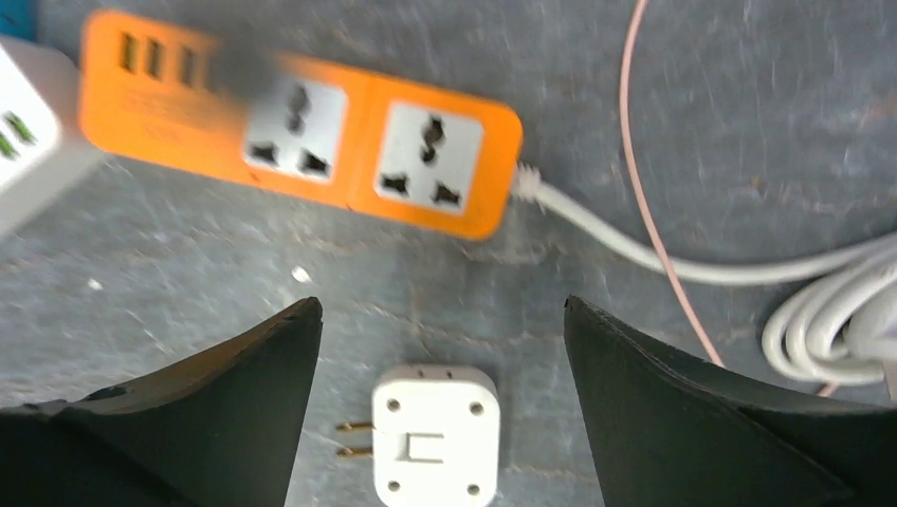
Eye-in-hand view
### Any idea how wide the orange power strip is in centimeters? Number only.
4.9

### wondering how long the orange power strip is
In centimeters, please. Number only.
15.8

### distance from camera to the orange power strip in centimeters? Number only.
16.3

